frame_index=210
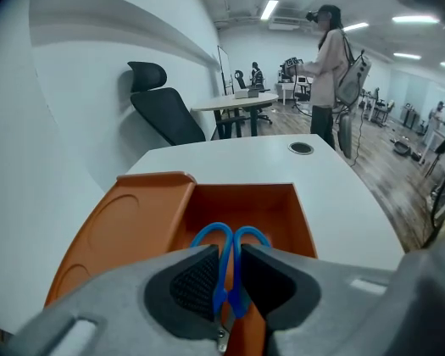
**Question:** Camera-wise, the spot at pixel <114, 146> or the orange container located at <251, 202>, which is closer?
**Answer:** The orange container located at <251, 202>.

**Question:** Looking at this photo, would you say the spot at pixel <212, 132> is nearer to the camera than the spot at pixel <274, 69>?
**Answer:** Yep.

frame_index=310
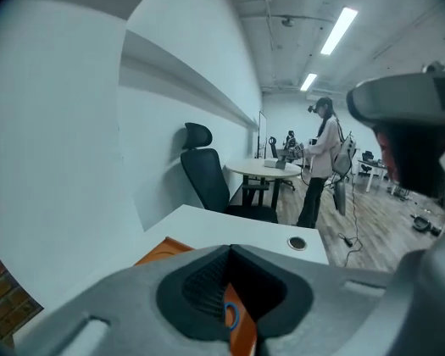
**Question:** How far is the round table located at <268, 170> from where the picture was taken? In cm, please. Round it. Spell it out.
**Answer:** One hundred thirty-four centimetres.

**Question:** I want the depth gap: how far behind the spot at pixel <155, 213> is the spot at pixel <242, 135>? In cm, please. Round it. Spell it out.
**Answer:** One hundred eighty-four centimetres.

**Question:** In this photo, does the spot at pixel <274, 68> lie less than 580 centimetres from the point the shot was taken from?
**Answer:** Yep.

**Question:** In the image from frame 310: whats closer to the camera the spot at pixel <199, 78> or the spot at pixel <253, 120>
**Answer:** The spot at pixel <199, 78>.

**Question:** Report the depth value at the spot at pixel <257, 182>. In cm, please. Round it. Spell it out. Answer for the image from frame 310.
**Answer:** Two hundred eighty-eight centimetres.

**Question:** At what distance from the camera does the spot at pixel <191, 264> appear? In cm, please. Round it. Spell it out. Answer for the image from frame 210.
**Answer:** Seven centimetres.

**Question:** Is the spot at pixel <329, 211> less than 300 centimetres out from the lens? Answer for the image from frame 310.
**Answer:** Yep.

